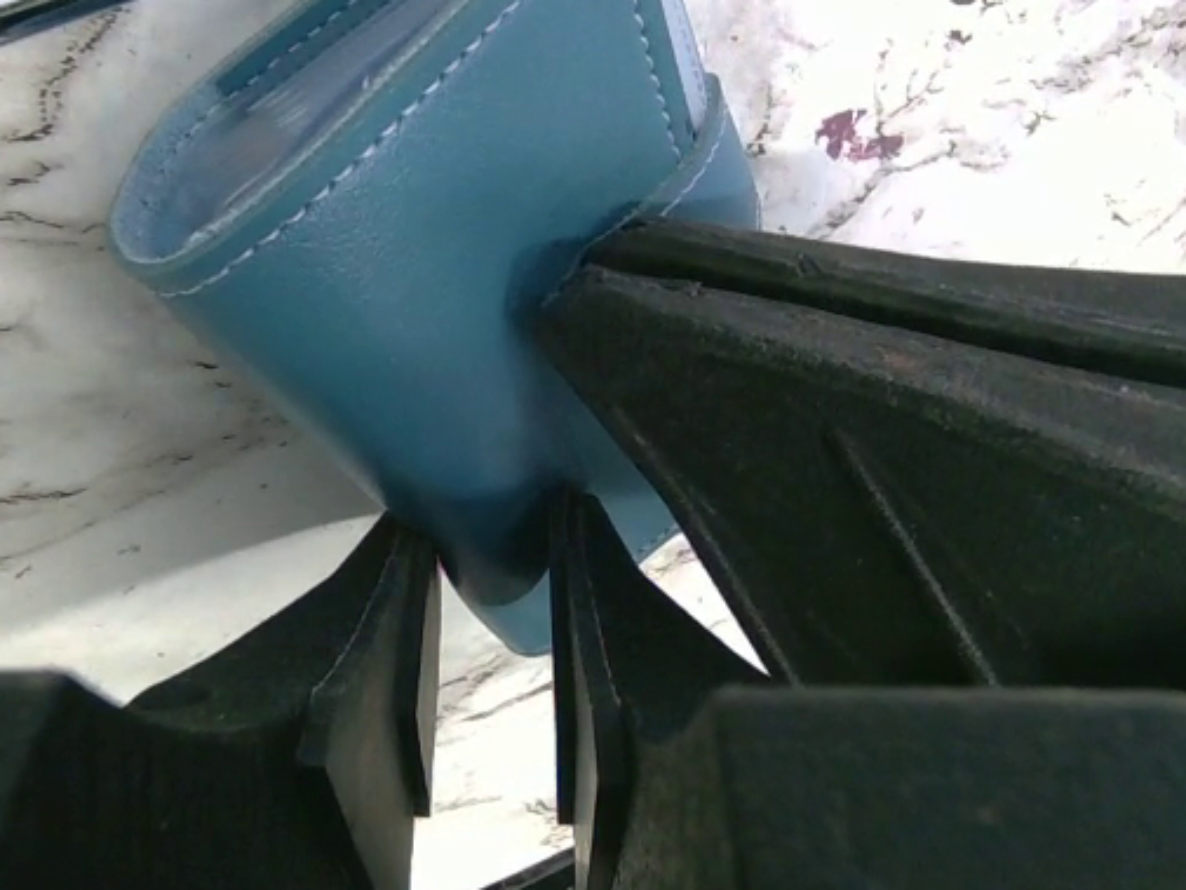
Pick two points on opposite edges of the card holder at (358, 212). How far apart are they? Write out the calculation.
Actual size ≈ 6.9 cm
Edges: (306, 425), (700, 70)
Size in the image = √((700 - 306)² + (425 - 70)²) = 530 px
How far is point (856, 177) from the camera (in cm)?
17.8
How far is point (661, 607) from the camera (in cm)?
9.6
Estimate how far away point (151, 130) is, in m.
0.102
